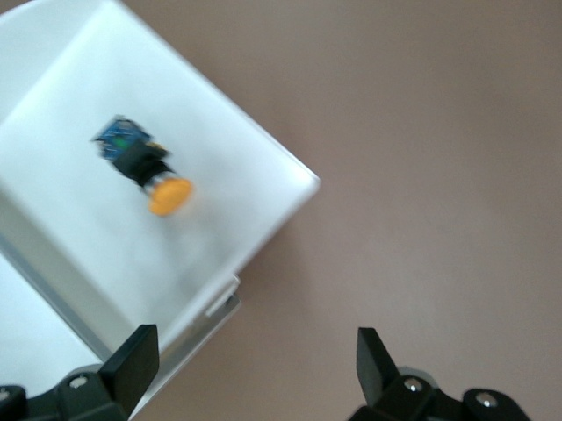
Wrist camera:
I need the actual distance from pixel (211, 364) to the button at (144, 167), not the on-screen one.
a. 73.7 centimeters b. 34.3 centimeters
b
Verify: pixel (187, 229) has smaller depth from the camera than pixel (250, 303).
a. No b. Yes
b
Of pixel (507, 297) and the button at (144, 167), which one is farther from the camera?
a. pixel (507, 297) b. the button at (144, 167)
a
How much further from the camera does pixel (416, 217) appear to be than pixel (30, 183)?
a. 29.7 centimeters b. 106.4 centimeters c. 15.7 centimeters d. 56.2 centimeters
c
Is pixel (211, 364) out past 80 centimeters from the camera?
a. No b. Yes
a
